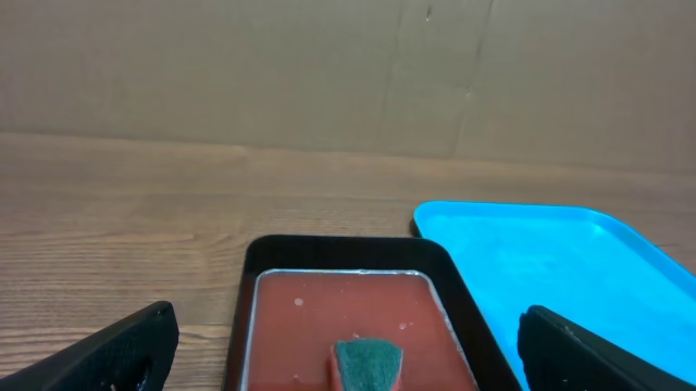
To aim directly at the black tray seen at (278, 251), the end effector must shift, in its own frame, down.
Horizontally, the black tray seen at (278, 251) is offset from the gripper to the left.
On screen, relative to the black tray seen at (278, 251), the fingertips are lower.
